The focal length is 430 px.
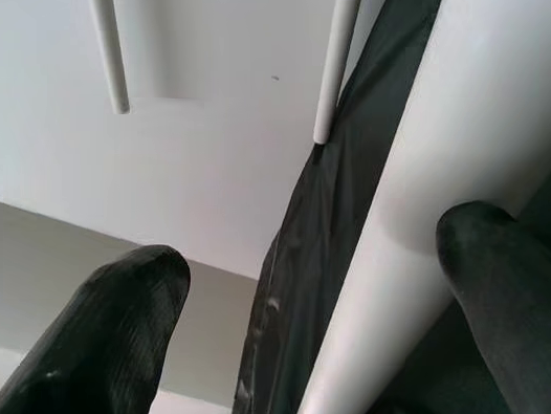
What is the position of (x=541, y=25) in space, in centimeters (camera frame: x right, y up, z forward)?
(4.5, 3.1, 7.3)

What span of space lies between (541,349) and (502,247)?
0.063 feet

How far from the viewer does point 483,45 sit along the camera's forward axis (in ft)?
0.26

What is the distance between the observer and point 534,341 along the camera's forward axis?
0.218 feet

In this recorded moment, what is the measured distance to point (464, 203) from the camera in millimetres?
95

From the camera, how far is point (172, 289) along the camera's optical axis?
0.09 metres

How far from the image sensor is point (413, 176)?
0.327 ft

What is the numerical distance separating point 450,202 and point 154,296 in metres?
0.07

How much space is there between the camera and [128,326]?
6.9cm

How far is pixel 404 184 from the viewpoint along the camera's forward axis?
0.331 ft

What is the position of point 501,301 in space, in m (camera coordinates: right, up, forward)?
(0.039, -0.016, 0.074)

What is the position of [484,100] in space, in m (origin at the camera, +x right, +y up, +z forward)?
(0.042, 0.021, 0.085)

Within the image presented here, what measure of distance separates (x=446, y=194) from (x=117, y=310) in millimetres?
75

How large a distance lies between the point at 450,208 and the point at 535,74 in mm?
32

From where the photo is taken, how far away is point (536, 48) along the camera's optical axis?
0.07 m

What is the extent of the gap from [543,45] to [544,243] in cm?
3.5

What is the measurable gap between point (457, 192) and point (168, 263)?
2.64 inches

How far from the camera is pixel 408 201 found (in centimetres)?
10.2
